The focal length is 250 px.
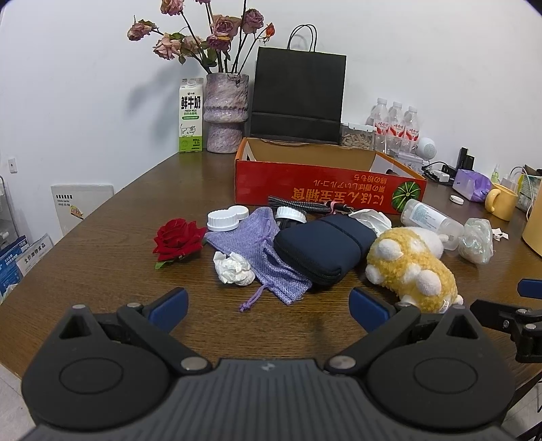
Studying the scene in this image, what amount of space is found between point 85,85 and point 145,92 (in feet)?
1.037

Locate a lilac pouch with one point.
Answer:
(261,251)

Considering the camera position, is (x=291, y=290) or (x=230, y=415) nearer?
(x=230, y=415)

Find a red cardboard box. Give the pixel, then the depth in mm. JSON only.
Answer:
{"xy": [325, 190], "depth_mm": 375}

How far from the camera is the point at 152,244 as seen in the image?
285 millimetres

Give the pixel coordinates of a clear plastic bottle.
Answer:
(430, 219)

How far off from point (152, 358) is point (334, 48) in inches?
35.33

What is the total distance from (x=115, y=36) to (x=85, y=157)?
52.5 centimetres

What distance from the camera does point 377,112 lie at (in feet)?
2.362

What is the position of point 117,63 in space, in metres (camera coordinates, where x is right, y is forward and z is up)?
(-0.567, 0.674, 0.611)

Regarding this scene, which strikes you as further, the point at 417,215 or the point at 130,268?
the point at 417,215

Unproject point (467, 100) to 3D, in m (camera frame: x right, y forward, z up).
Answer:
(0.794, 0.676, 0.506)

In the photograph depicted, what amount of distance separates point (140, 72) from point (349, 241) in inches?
35.84

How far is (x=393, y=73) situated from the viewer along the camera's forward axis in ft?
2.218

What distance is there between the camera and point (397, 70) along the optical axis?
66.8 centimetres

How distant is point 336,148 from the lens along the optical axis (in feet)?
1.866

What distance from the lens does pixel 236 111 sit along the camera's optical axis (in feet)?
2.195

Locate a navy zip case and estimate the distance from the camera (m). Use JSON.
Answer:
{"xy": [322, 248], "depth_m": 0.225}

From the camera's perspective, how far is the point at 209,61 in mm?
593

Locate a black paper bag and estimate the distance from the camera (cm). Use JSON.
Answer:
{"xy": [298, 95], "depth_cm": 64.6}

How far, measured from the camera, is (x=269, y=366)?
0.058m

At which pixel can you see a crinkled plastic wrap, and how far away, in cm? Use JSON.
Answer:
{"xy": [478, 241], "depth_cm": 26.3}

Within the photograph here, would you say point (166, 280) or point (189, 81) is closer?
point (166, 280)
